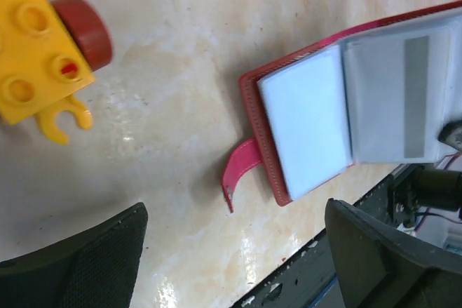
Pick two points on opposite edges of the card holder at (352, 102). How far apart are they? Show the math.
Physical size ≈ 9.9 cm
Edges: (340, 32), (378, 162)
Size in pixels = √((378 − 340)² + (162 − 32)²) = 135 px
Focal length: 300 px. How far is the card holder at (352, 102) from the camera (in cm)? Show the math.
Distance from the camera = focal length × physical size / size in pixels = 300 × 9.9 / 135 = 22.0 cm
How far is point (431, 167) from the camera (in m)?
0.507
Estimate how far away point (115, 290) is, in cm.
10.7
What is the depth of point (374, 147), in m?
0.226
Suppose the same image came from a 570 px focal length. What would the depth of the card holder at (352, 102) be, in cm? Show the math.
Distance from the camera = focal length × physical size / size in pixels = 570 × 9.9 / 135 = 41.8 cm
